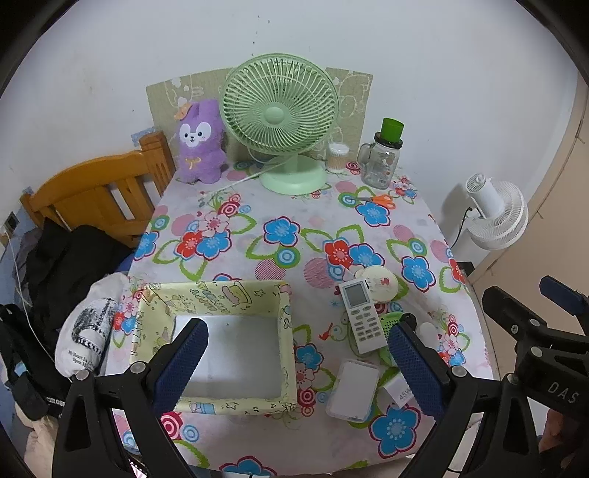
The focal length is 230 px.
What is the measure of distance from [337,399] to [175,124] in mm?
709

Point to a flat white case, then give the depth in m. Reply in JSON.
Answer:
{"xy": [353, 389], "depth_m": 0.252}

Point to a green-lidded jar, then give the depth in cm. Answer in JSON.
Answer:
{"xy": [383, 161], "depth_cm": 48.6}

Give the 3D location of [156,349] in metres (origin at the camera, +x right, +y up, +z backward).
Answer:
(-0.190, -0.126, -0.245)

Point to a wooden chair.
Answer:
(92, 191)

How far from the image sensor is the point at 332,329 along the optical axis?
1.085 feet

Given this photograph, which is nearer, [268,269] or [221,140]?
[268,269]

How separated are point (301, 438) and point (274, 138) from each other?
0.48 meters

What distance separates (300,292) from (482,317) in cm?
143.8

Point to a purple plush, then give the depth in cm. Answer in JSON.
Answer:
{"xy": [200, 143], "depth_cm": 46.2}

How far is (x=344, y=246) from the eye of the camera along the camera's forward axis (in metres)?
0.43

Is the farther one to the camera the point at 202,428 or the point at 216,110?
the point at 216,110

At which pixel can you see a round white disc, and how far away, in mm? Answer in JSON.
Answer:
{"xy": [379, 285], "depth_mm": 371}

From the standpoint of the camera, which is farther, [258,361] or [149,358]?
[258,361]

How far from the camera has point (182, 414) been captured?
0.775 feet

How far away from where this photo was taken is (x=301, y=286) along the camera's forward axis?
375mm

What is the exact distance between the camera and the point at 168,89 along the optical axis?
39.3 centimetres

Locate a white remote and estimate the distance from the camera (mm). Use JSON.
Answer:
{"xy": [359, 316], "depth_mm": 324}

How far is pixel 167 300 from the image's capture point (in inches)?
11.07

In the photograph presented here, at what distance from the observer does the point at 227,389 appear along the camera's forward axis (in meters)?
0.26

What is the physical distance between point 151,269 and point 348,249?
0.39 metres

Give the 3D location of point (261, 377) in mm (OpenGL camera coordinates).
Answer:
(-49, -168, -279)

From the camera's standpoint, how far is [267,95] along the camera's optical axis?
0.29 meters
